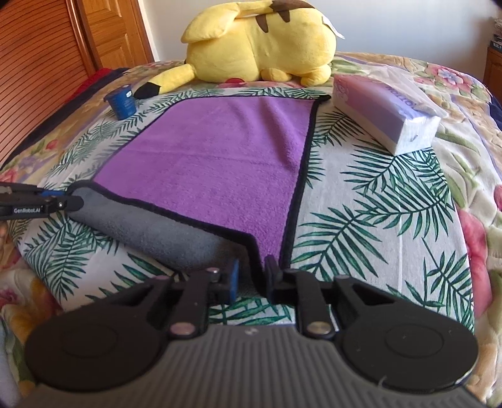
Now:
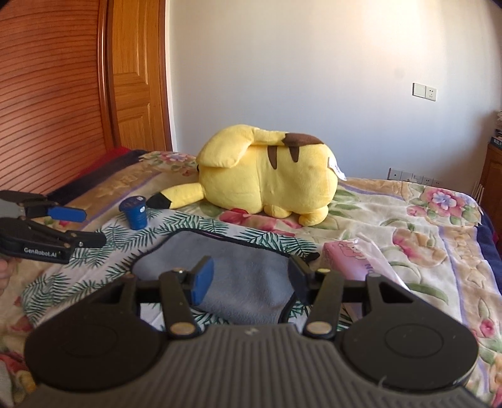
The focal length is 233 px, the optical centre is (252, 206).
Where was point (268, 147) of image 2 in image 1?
[256, 16]
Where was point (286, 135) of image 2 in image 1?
[273, 1]
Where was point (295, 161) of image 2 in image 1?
[287, 21]
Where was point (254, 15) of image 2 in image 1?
out of view
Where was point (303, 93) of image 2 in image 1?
out of view
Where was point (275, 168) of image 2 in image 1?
[266, 31]
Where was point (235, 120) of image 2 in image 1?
hidden
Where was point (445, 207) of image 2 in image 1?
[453, 82]
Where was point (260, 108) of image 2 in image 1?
hidden
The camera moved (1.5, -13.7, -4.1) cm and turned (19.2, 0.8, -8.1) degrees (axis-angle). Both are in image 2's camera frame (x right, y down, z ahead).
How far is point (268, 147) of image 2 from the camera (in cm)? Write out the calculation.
In image 1: (256, 16)
Lens distortion: too large to triangulate
Depth ≈ 58.5 cm
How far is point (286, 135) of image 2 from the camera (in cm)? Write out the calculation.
In image 1: (273, 1)
Lens distortion: too large to triangulate
Depth ≈ 55.6 cm
